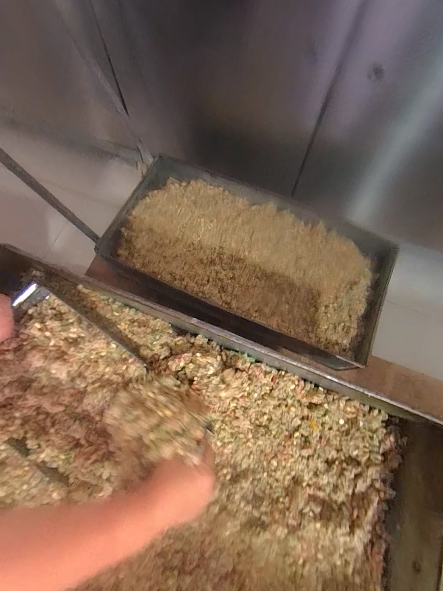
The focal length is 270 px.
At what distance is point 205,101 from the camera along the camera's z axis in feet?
2.98

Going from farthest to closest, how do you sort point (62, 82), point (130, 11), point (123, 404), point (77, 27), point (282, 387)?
point (62, 82) → point (77, 27) → point (130, 11) → point (282, 387) → point (123, 404)

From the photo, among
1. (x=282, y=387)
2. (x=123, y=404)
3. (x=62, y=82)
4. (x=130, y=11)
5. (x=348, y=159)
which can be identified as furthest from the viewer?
(x=62, y=82)

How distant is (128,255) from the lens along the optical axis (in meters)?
0.90

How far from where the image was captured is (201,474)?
0.33 m

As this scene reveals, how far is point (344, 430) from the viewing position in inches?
17.90

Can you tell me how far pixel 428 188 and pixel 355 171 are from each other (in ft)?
0.93

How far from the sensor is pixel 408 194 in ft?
3.60

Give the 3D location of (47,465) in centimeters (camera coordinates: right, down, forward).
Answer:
(-26.5, 26.0, 40.5)

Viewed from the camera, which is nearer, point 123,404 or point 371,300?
point 123,404

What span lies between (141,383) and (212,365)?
0.368 feet

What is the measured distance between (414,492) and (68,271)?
63.0 centimetres

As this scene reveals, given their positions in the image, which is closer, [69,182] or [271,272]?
[271,272]

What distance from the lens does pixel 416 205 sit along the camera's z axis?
1095 mm

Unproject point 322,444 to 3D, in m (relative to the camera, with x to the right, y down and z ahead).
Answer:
(0.173, 0.256, 0.445)

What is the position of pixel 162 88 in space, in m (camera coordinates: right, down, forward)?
(-0.203, -0.704, 0.935)

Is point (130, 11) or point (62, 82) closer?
point (130, 11)

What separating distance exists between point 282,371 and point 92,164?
146.0 centimetres

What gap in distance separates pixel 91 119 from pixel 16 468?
1507 millimetres

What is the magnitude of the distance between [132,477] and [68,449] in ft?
0.43

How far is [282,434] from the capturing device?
0.46m

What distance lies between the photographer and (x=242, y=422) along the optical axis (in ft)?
1.46

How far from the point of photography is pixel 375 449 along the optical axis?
1.417 feet
